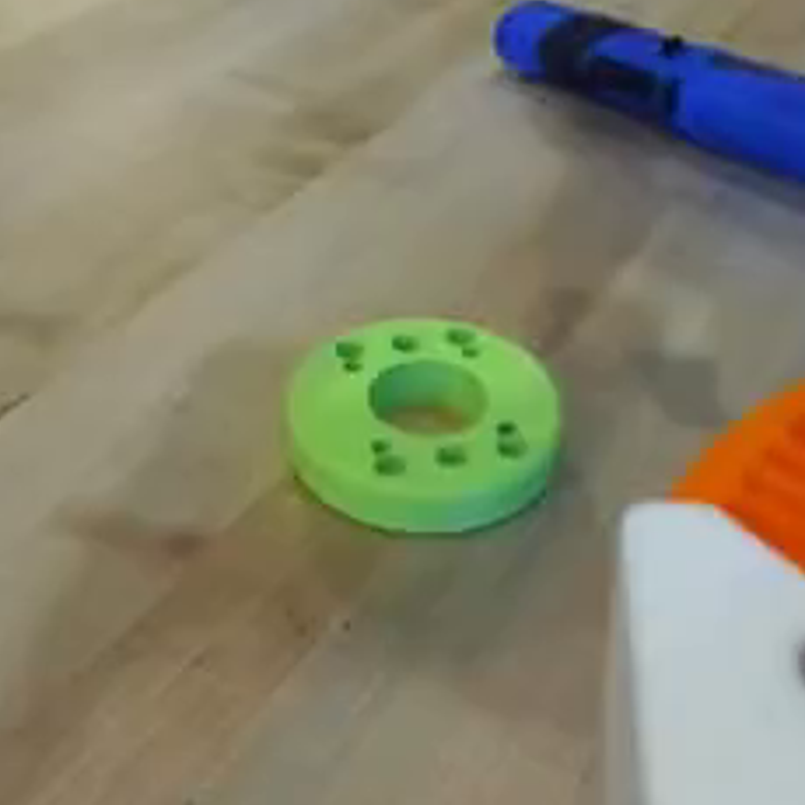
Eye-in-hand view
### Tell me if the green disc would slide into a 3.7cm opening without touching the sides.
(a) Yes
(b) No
b

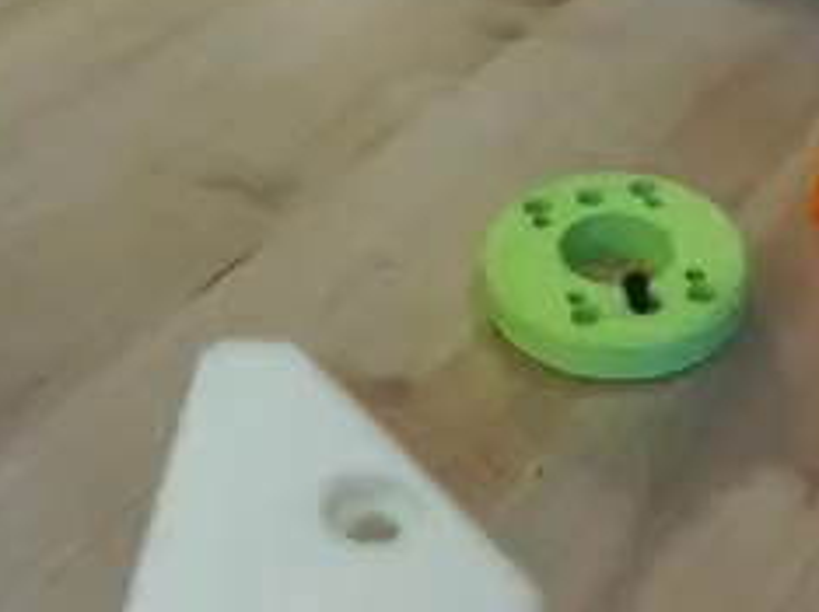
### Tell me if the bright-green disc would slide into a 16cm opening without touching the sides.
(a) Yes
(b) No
a

